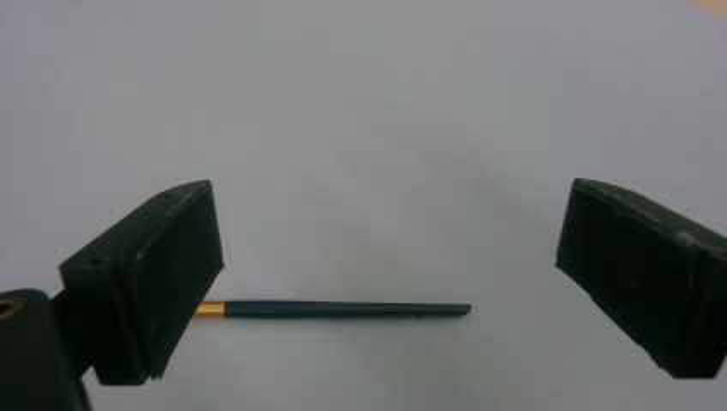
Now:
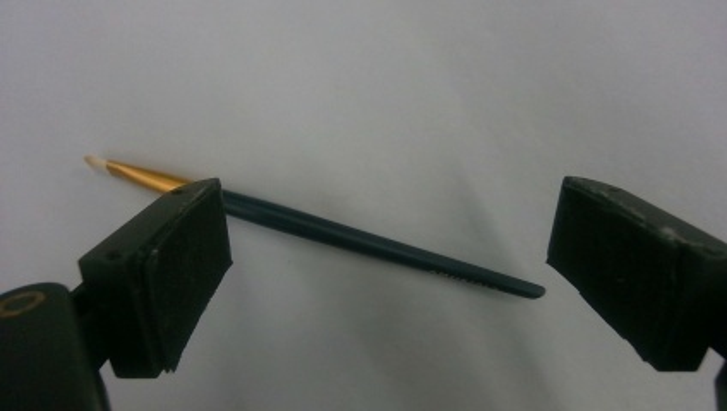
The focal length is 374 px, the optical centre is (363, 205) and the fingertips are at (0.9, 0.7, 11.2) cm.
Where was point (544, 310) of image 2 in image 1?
[478, 322]
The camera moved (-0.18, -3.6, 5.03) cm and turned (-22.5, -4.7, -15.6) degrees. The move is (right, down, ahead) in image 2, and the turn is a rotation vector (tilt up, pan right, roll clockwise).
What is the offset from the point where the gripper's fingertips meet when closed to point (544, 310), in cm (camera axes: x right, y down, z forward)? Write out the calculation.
Match in image 1: (478, 322)
Lens distortion: small
Without the rotation = (478, 322) rotated by (22.5, 4.7, 15.6) degrees = (489, 204)
Parallax in y = 204 - 310 = -106 px
Pixels from centre = 204 - 205 = -1 px
Depth = (focal length * move down - pixels from centre * move ahead) / parallax = (374 * (-3.6) - (-1) * 5.03) / (-106) = (-1346.4 - (-5.03)) / (-106) = -1341.37 / (-106) = 12.7 cm
Right of the camera = (x - centre x) * depth / focal length = (544 - 363) * 12.7 / 374 = 6.1 cm
Down from the camera = (y - centre y) * depth / focal length = (310 - 205) * 12.7 / 374 = 3.6 cm
Offset = (right, down, depth) - fingertips = (6.1, 3.6, 12.7) - (0.9, 0.7, 11.2) = (5.2, 2.9, 1.5) cm
If I closed now, would that point be between the fingertips? no
